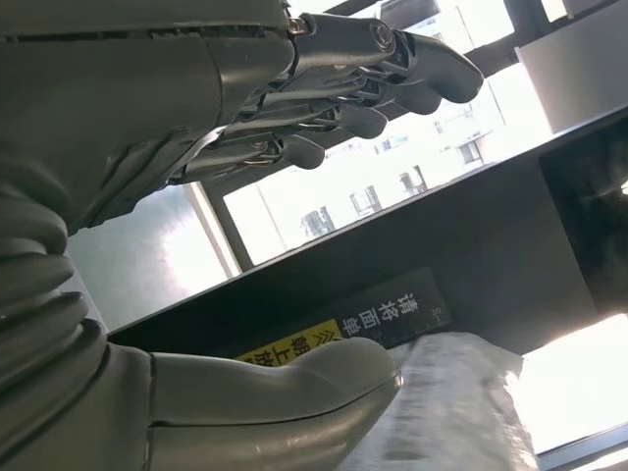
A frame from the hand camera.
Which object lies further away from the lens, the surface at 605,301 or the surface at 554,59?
surface at 554,59
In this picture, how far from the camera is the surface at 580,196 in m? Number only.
0.278
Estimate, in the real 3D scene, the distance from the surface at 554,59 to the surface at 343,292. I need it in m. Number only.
1.966
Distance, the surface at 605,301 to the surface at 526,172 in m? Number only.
0.109
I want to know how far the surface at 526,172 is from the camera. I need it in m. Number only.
0.283
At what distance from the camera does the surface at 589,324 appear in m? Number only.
0.283
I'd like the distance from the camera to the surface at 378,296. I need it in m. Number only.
0.309
